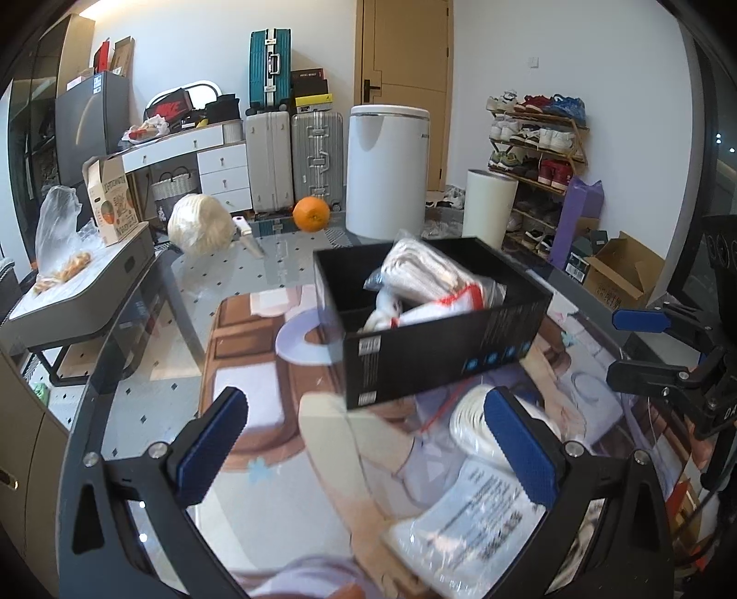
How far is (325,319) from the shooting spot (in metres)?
0.224

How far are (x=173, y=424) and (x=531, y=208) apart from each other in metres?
1.888

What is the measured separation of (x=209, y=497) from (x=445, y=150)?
9.540 feet

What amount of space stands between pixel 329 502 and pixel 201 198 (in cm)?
46.2

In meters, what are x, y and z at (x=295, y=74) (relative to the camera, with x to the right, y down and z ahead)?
(-0.496, -1.609, 1.427)

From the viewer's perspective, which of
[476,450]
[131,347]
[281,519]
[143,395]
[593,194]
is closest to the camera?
[281,519]

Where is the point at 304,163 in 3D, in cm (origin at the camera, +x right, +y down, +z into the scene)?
(-41.8, -96.1, 169.9)

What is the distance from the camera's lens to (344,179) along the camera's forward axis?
1866mm

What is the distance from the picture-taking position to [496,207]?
37.6 centimetres

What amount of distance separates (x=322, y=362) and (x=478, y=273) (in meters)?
0.186

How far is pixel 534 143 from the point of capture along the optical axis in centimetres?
121.3

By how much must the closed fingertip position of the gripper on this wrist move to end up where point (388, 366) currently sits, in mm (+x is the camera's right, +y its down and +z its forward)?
(14, 3, 47)

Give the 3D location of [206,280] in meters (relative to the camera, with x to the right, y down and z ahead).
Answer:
(-0.224, -0.036, 0.348)

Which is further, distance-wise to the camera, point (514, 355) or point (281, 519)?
point (514, 355)

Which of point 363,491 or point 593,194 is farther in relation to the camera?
point 593,194

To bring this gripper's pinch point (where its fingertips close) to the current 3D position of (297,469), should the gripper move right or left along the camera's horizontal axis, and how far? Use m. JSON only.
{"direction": "left", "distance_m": 0.045}

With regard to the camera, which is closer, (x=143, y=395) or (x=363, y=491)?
(x=363, y=491)

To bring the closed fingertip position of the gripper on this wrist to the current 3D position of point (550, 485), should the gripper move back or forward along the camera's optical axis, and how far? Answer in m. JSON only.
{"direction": "back", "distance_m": 0.079}

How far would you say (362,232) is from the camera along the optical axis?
47.3 cm

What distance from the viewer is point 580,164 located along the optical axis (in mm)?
1126

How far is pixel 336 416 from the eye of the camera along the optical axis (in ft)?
0.633

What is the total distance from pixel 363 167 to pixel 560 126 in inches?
59.60

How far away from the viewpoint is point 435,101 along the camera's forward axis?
2046mm

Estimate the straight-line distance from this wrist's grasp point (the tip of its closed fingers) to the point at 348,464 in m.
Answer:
0.075

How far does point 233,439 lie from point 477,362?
0.610 feet

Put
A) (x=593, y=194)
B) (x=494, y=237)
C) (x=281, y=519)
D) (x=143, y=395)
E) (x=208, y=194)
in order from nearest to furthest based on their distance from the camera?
(x=281, y=519) < (x=143, y=395) < (x=494, y=237) < (x=593, y=194) < (x=208, y=194)

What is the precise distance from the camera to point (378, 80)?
182.6 cm
